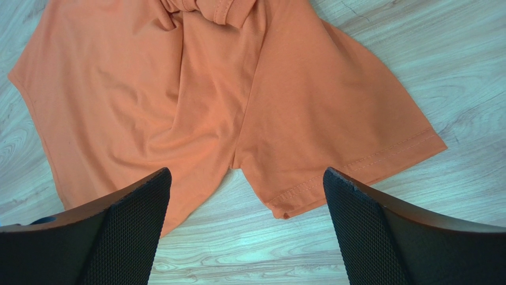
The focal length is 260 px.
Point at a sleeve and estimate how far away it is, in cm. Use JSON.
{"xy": [350, 137], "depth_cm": 21.9}
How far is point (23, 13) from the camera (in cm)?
48.9
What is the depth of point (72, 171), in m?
0.443
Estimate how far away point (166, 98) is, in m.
0.322
